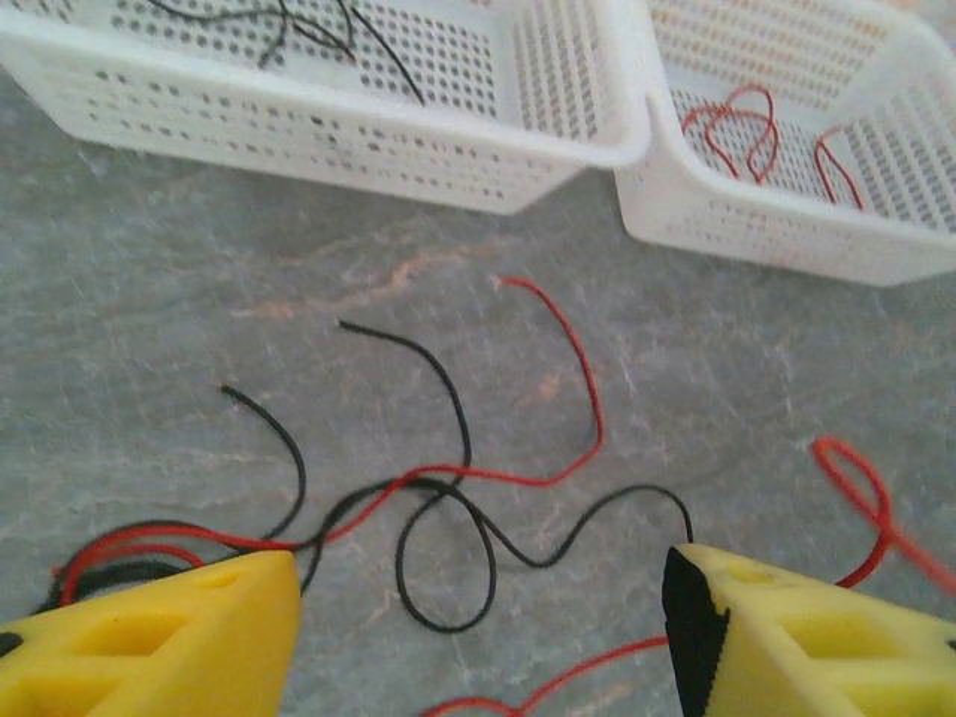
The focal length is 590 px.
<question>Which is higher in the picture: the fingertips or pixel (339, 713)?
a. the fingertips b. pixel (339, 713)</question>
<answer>a.</answer>
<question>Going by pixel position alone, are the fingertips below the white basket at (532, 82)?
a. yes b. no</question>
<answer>a.</answer>
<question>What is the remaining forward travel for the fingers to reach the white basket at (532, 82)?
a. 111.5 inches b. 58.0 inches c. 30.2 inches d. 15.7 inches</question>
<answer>d.</answer>
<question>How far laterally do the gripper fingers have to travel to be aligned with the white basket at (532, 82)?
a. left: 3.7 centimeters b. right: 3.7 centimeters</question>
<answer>b.</answer>
